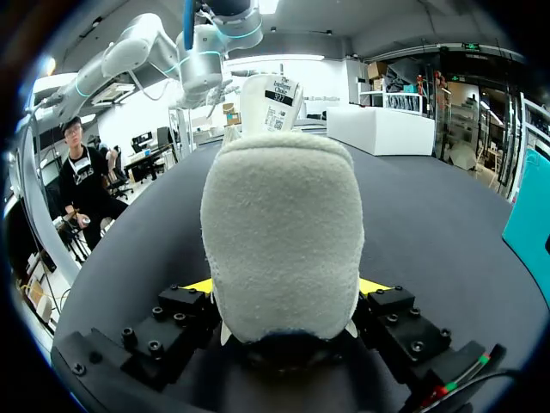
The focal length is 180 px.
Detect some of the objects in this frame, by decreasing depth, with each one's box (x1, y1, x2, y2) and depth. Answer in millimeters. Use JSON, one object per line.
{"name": "cardboard box", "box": [227, 113, 241, 126], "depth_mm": 3853}
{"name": "cardboard box", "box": [223, 103, 236, 115], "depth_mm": 3719}
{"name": "cardboard box", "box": [373, 77, 383, 91], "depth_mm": 3267}
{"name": "computer monitor", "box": [157, 126, 172, 147], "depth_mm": 1766}
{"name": "black desk", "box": [124, 145, 170, 182], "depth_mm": 1374}
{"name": "white box", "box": [327, 105, 435, 156], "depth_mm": 436}

